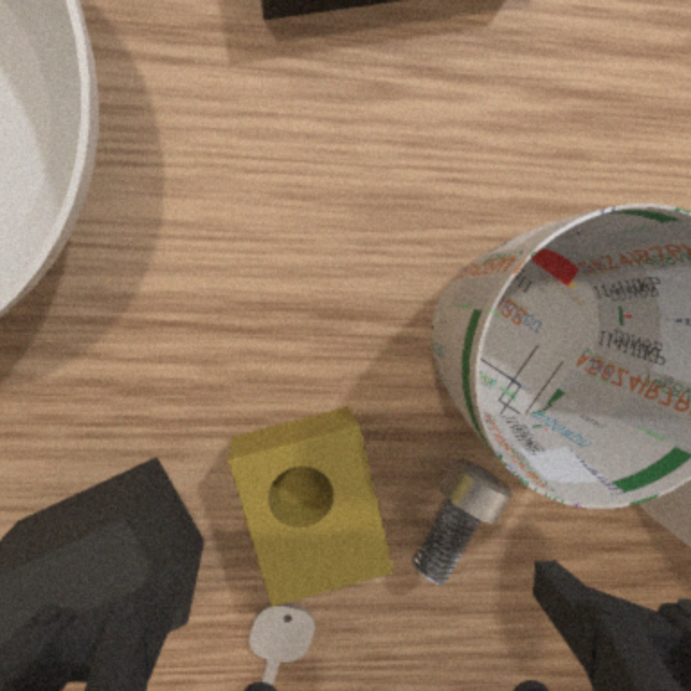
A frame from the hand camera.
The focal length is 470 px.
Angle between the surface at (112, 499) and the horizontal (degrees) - 90°
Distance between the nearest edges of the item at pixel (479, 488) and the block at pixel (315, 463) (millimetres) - 12mm
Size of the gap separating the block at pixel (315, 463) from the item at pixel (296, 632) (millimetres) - 16mm
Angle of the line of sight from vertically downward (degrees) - 15°
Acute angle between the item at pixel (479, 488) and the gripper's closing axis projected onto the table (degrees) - 62°
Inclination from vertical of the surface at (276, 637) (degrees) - 90°
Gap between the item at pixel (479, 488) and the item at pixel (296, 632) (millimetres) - 50mm
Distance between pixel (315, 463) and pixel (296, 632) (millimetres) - 89mm
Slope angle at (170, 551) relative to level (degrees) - 90°
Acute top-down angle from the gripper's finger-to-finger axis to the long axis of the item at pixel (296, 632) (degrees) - 72°
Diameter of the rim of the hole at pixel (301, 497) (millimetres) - 24mm
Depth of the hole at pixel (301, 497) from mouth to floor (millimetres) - 18mm
